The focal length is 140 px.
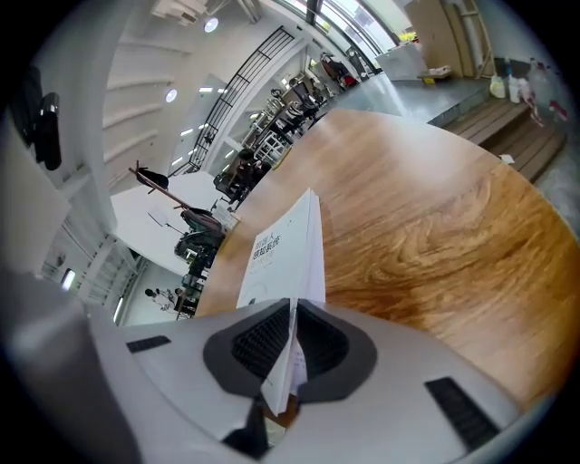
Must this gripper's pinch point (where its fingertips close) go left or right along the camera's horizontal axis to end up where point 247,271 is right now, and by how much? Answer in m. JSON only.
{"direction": "left", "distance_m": 0.088}

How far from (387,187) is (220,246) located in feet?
2.950

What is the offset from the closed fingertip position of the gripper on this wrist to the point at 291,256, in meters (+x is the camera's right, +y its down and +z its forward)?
(0.005, -0.022, 0.067)

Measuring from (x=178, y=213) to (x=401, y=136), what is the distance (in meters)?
4.199

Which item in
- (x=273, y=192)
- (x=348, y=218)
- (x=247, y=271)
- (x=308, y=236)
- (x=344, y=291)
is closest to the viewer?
(x=344, y=291)

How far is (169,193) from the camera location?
2.665 feet

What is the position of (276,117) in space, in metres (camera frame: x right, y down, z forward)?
(-0.179, -1.281, 1.249)

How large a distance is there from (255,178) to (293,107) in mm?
1561

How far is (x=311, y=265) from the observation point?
153 mm

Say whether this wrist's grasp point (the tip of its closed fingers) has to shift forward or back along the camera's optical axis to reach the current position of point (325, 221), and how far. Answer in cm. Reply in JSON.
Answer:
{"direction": "forward", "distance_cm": 7.9}

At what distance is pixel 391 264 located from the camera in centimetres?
9.7

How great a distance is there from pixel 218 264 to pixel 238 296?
41.0 cm

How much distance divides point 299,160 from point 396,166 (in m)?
0.368

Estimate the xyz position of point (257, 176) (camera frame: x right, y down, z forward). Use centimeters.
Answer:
(-57.9, -92.7, 212.0)

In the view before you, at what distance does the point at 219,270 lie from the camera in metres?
0.512

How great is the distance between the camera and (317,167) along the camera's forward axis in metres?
0.301

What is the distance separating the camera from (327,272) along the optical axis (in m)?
0.142

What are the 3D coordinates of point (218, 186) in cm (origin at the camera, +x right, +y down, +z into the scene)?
(-197.3, -123.3, 327.7)

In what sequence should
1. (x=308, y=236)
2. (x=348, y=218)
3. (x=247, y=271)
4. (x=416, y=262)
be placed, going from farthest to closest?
(x=247, y=271), (x=308, y=236), (x=348, y=218), (x=416, y=262)

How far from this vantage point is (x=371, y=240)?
0.122m

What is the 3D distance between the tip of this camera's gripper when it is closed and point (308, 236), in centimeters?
9.0

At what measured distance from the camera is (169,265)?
2209mm

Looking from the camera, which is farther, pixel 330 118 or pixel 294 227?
pixel 330 118

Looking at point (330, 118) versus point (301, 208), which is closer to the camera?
point (301, 208)

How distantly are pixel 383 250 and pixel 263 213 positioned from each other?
36.9cm

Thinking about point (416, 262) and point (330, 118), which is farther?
point (330, 118)

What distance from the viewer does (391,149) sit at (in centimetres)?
15.3
